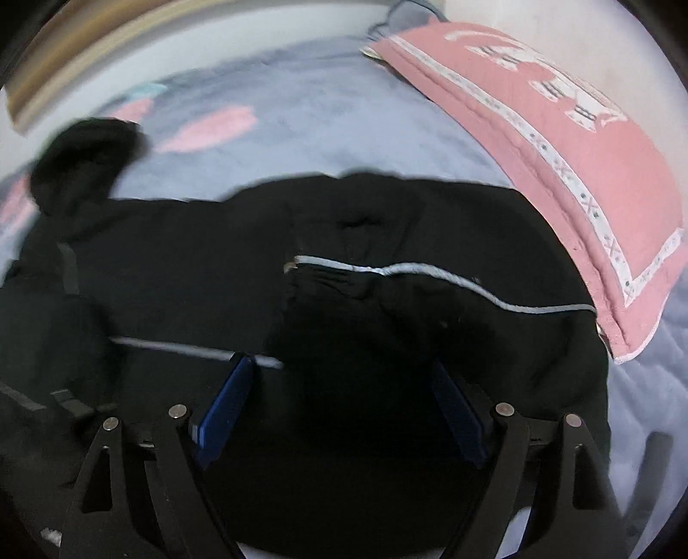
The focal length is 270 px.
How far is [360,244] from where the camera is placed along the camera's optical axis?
6.13 inches

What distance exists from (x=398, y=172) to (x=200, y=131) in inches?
11.32

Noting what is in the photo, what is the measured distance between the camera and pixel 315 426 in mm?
118

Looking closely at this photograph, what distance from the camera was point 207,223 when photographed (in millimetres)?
178

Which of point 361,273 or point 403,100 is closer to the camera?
point 361,273

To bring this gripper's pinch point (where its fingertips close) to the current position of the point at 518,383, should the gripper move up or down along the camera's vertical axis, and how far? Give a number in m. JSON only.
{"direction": "down", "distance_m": 0.024}

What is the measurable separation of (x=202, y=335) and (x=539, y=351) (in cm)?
21.3

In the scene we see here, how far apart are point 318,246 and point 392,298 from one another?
5.2 cm

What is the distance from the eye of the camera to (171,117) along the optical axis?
34.5cm

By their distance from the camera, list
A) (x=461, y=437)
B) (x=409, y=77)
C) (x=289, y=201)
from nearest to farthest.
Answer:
(x=461, y=437) → (x=289, y=201) → (x=409, y=77)

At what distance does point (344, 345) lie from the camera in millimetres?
133

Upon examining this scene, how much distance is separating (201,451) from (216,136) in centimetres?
35.1

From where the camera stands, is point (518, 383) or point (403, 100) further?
point (403, 100)

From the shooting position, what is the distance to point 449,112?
0.302m

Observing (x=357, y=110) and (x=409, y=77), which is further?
(x=409, y=77)

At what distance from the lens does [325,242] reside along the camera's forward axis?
0.504 ft

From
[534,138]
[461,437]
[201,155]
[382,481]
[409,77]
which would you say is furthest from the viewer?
[409,77]

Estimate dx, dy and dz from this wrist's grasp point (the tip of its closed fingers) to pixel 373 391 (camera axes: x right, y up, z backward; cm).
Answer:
(1.4, -1.6, 0.6)

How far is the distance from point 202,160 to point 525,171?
1.175 feet

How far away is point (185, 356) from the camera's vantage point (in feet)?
0.436

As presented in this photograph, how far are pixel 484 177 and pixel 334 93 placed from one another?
0.271 m

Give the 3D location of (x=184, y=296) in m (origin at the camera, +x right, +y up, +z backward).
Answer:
(-0.103, -0.008, -0.151)

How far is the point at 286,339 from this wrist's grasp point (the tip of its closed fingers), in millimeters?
32

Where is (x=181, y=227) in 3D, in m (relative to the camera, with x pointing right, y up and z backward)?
(-0.128, 0.045, -0.179)

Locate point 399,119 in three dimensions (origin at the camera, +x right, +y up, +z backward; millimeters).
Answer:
(72, 212, -288)

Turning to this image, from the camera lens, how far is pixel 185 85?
0.426m

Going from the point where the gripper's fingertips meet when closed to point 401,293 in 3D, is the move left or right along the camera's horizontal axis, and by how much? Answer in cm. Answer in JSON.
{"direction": "right", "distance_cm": 3.0}
